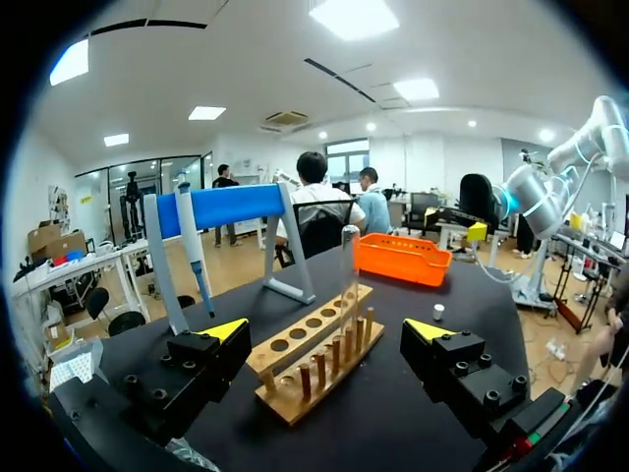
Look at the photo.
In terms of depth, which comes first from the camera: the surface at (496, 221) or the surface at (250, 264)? The surface at (496, 221).
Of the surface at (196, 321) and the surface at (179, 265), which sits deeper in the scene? The surface at (179, 265).
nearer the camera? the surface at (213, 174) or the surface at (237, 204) The surface at (237, 204).
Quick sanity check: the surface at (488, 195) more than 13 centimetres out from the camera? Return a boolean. True
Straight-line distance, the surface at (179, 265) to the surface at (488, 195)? About 373.3 centimetres.
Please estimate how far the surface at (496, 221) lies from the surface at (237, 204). About 47.7 centimetres.
